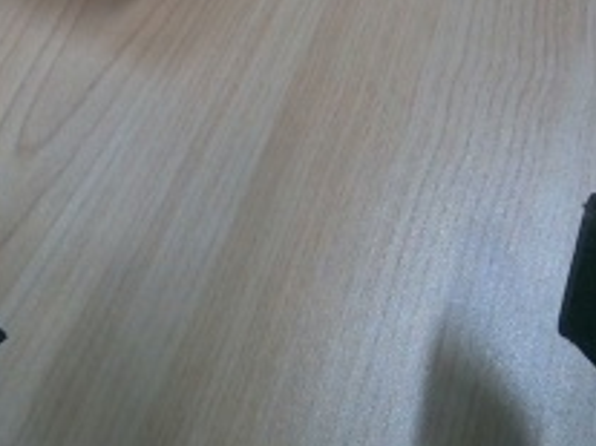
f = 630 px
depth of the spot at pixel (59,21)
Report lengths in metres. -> 0.142
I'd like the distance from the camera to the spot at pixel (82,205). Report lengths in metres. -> 0.121
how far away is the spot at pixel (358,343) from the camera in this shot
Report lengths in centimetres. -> 11.5
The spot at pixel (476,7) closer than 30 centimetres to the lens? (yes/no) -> yes
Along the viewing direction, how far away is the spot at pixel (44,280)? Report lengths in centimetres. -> 11.4
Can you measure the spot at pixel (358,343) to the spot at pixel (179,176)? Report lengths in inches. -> 1.9
